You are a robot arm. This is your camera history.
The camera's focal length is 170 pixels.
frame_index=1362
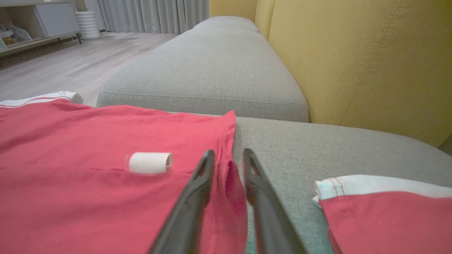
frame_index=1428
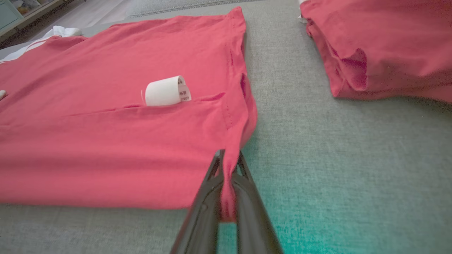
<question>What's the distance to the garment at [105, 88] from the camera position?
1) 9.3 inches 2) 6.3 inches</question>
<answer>2</answer>
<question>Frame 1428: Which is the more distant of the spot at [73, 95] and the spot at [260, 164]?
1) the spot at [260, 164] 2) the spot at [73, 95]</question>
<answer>2</answer>
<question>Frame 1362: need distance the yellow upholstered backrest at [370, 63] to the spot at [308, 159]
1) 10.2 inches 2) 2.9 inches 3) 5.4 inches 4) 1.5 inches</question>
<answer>1</answer>
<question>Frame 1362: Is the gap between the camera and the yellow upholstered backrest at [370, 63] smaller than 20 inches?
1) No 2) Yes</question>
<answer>2</answer>
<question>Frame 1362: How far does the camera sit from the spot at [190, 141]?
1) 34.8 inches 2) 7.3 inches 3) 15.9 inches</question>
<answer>2</answer>
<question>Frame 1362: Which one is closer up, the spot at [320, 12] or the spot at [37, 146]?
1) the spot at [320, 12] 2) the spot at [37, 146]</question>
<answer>2</answer>
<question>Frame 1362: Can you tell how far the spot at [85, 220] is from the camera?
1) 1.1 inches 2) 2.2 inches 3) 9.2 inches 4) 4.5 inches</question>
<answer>4</answer>
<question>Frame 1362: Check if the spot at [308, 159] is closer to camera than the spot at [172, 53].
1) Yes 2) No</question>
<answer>1</answer>
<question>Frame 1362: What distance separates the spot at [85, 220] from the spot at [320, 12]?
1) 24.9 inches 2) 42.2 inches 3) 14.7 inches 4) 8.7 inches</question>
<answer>1</answer>
